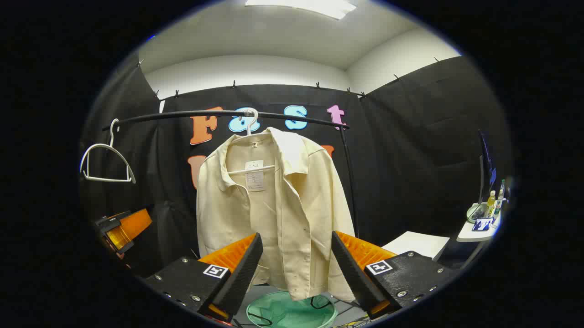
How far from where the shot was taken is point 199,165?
90.7cm

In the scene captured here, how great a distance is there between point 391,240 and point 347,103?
1.70m

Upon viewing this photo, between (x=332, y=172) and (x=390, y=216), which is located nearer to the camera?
(x=332, y=172)

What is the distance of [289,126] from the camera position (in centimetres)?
116.7

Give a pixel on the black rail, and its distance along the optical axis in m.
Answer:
(182, 113), 0.280 m

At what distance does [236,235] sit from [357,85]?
2506 millimetres

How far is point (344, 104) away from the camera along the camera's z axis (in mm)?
1317

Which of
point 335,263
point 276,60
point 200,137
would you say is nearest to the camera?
point 335,263

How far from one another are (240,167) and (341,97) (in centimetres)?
141.5

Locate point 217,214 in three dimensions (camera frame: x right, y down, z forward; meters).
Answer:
(-0.221, 0.156, 0.366)

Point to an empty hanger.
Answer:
(106, 164)

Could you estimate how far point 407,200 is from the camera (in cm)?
101.0

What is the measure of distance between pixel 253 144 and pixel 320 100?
1.11 m

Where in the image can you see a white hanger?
(255,115)

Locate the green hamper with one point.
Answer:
[292,311]

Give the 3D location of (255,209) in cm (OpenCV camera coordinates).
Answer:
(-10.7, 13.6, 39.1)

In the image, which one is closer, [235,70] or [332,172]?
[332,172]

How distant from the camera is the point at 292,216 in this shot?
328mm

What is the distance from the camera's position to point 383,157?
1.27 metres

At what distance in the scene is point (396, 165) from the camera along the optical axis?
113.5 centimetres

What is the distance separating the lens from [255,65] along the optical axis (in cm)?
145.1
